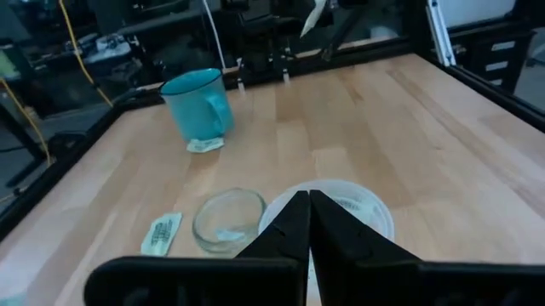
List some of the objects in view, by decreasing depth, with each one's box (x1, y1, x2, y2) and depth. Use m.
- black drawer cabinet: [460, 31, 535, 94]; 0.627 m
- tea bag packet: [186, 138, 224, 153]; 0.460 m
- turquoise mug: [159, 69, 233, 141]; 0.430 m
- tea bag packet: [141, 212, 182, 256]; 0.311 m
- clear glass bowl: [192, 188, 266, 257]; 0.293 m
- white plastic bowl: [258, 179, 394, 298]; 0.250 m

